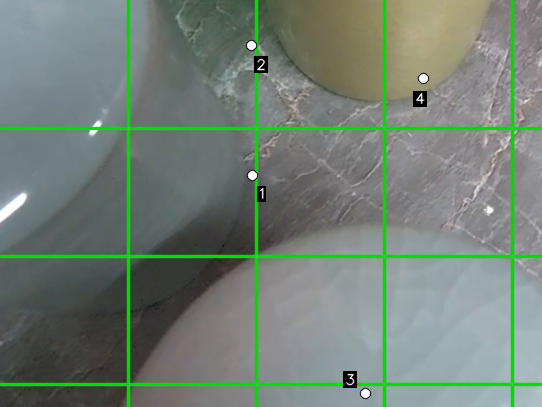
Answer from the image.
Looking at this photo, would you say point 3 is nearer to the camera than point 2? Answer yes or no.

Yes

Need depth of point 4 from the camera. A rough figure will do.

16 centimetres

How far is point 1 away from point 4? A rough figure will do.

6 centimetres

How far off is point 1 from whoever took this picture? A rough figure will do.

18 centimetres

